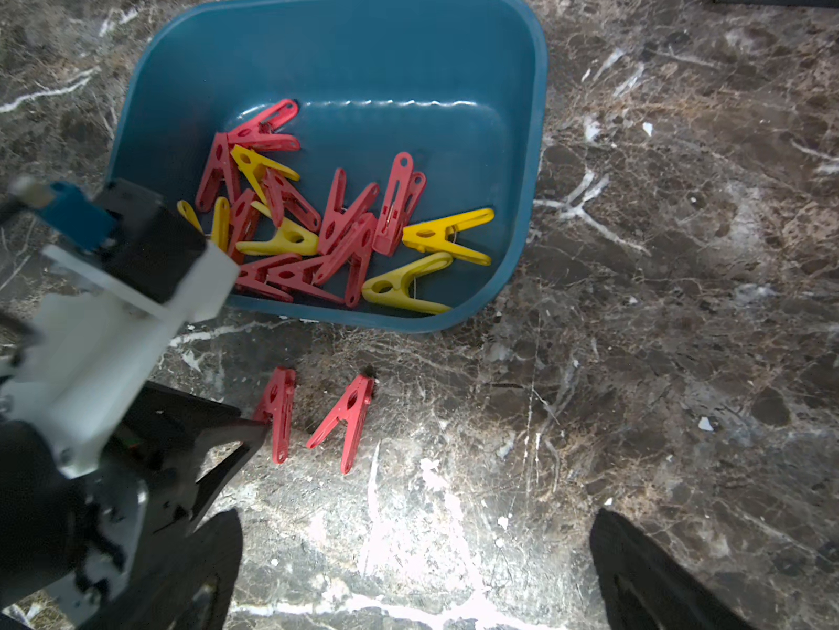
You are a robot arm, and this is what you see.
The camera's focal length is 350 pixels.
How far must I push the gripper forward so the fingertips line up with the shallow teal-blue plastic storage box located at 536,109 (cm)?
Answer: 11.6 cm.
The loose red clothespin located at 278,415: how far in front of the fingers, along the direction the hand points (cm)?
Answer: 11.4 cm.
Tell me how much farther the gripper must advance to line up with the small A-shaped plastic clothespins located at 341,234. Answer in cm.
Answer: 16.7 cm.
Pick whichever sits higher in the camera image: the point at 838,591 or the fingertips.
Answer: The fingertips.
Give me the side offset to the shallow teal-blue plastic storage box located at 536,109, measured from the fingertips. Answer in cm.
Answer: Right 5.3 cm.
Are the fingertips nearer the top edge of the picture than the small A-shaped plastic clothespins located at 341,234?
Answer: No.
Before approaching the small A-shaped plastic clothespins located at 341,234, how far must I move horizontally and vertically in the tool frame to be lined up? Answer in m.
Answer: Left 0.049 m, up 0.033 m.
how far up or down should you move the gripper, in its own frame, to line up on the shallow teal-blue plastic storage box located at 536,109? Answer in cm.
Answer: Up 9.7 cm.
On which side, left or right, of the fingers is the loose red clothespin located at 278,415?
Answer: Left.
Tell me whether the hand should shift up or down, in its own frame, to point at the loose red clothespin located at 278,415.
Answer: Down.
